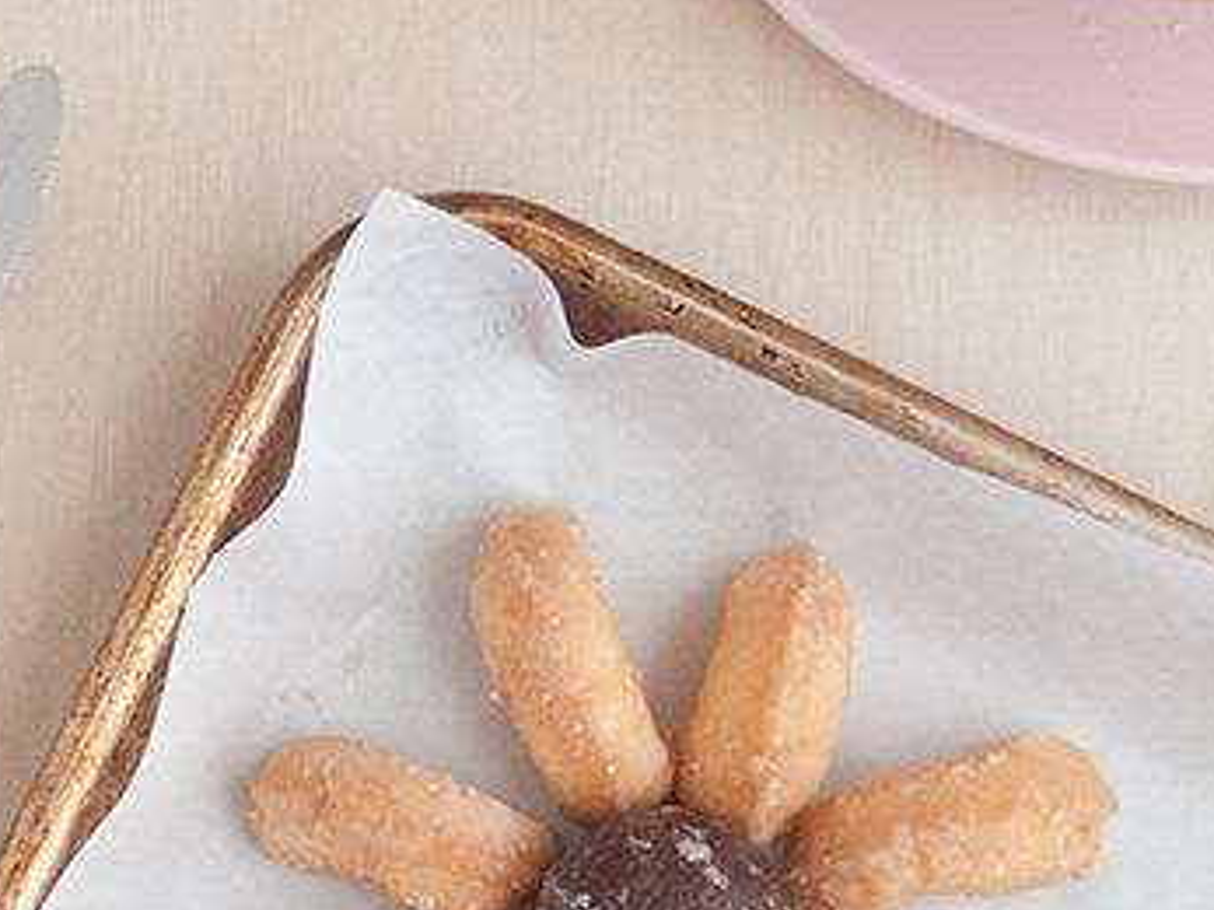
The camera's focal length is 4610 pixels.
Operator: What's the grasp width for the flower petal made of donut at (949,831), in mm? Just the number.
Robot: 21
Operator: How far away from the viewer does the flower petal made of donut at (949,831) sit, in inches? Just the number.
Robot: 27.0
